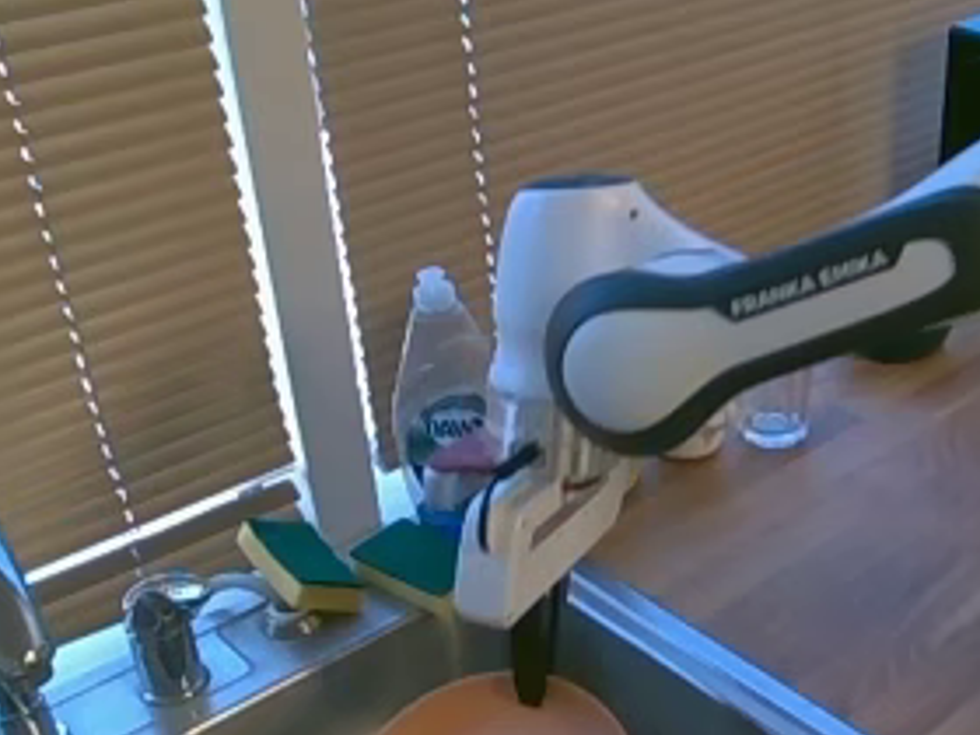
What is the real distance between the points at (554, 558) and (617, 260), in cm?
19.5
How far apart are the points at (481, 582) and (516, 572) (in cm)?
2.1
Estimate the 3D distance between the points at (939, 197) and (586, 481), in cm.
30.5
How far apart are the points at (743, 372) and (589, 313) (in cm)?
8.7
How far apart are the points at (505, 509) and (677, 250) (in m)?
0.182
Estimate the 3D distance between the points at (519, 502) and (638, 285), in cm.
16.4
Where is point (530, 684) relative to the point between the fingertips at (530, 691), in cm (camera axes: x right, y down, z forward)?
0.1, -0.7, -1.1
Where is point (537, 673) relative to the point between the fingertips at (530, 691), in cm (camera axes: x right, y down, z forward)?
0.7, -1.5, -1.7
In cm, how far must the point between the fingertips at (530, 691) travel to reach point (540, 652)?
4.1
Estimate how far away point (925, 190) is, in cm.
71.4
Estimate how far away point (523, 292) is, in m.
0.837
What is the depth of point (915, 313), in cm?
70.6
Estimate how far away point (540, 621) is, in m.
0.919
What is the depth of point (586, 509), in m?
0.933
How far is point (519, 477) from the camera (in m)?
0.846
